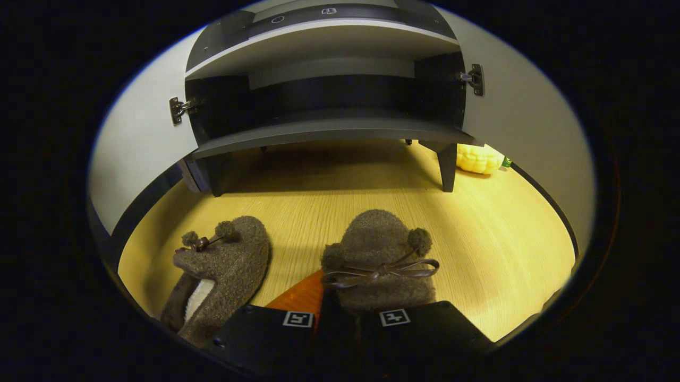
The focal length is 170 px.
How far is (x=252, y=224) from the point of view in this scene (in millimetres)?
171

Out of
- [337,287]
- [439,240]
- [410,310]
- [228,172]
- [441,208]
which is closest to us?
[410,310]

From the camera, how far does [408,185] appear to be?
0.288 meters

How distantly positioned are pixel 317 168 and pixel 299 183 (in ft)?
0.213

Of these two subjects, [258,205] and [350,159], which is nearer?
[258,205]

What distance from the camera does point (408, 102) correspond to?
0.394 m

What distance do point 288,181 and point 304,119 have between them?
142mm

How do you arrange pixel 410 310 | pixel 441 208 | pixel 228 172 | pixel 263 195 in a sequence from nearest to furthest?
pixel 410 310, pixel 441 208, pixel 263 195, pixel 228 172

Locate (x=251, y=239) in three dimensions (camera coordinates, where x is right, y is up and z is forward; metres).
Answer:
(-0.093, -0.051, 0.153)

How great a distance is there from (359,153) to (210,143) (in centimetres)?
33.9

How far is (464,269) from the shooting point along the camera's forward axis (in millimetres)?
144

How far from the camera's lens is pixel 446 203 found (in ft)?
0.799

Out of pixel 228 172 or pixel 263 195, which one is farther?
pixel 228 172

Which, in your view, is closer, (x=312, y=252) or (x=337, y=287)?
(x=337, y=287)

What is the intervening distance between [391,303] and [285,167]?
0.357 meters

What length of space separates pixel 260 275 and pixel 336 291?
94 mm

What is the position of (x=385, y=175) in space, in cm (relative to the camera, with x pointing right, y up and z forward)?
(8.7, 4.4, 32.0)

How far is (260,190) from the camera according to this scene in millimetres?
300

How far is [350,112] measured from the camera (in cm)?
32.1

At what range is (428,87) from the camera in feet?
0.892

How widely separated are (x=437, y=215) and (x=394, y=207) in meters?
0.068

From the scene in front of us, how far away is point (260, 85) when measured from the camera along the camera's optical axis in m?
0.351

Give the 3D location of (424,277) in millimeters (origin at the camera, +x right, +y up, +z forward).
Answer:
(59, -66, 97)
